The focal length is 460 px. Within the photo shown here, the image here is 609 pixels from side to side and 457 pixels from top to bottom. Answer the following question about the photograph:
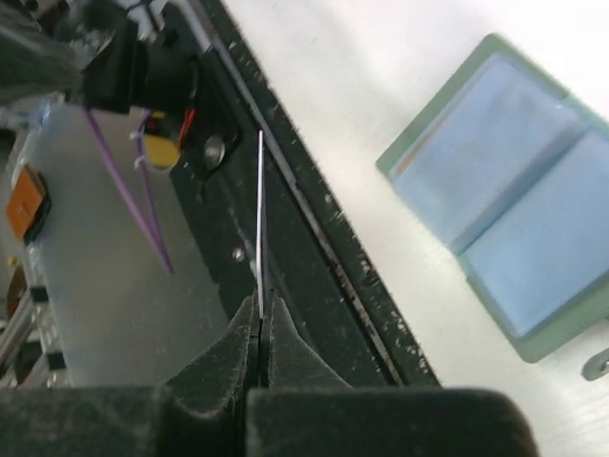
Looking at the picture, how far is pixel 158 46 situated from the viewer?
41.6cm

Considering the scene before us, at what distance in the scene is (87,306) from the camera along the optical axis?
62.2 cm

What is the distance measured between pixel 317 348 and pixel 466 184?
0.560 feet

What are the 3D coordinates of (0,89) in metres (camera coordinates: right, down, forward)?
(-0.100, -0.046, 0.147)

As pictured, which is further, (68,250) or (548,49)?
(68,250)

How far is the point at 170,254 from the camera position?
1.603 feet

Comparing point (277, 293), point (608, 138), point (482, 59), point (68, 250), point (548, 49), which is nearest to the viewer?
point (608, 138)

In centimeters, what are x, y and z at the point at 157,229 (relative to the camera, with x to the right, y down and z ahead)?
(-16.4, 0.1, 50.3)

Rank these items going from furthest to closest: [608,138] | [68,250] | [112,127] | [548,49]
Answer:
1. [68,250]
2. [112,127]
3. [548,49]
4. [608,138]

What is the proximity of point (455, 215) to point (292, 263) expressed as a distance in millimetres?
147

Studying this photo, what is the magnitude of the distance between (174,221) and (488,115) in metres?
0.33

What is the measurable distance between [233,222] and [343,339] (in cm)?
15.0

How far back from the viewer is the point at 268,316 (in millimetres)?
119

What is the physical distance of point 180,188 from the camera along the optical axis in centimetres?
47.6

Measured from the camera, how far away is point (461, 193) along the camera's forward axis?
0.885ft

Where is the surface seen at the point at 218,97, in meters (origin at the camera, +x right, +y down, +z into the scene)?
(-0.081, -0.122, 0.428)

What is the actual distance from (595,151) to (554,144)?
0.066 ft

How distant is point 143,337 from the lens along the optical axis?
52.4cm

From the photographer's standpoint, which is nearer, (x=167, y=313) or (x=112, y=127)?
(x=167, y=313)

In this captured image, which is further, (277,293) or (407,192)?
(277,293)

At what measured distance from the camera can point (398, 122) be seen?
12.31 inches

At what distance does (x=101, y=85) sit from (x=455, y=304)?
307 mm

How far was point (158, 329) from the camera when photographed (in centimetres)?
50.1
